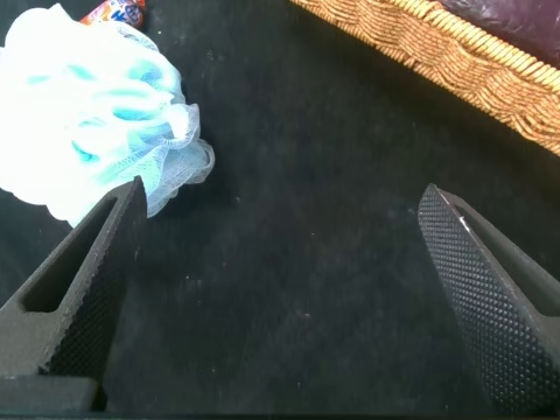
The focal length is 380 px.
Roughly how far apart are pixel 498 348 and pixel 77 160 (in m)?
0.206

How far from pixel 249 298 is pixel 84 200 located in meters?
0.130

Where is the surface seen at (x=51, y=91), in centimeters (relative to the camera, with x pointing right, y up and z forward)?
(-12.7, 6.6, 20.2)

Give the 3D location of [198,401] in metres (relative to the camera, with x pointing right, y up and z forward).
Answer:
(-0.060, -0.142, 0.274)

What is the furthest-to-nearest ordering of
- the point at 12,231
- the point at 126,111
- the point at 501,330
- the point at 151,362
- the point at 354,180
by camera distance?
the point at 12,231 → the point at 151,362 → the point at 354,180 → the point at 126,111 → the point at 501,330

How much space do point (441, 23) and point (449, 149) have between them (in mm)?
83

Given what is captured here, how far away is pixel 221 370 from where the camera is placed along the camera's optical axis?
0.273 metres

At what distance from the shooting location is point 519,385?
80 mm

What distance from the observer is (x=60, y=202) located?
212mm

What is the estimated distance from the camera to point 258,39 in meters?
0.290

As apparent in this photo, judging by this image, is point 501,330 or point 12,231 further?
point 12,231

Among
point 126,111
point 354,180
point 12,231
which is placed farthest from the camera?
point 12,231

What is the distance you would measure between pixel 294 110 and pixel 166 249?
144 millimetres

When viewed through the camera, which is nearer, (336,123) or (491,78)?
(491,78)

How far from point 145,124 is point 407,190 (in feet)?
0.563

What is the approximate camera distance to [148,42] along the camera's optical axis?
9.30 inches

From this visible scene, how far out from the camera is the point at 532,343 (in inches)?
3.01

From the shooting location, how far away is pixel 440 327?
0.246m

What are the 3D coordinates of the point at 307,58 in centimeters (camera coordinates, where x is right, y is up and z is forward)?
(2.0, 11.1, 28.0)

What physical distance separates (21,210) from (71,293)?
306 mm

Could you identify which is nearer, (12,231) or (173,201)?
(173,201)

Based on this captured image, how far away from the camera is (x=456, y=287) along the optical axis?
10.7 centimetres

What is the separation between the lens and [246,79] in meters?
0.289
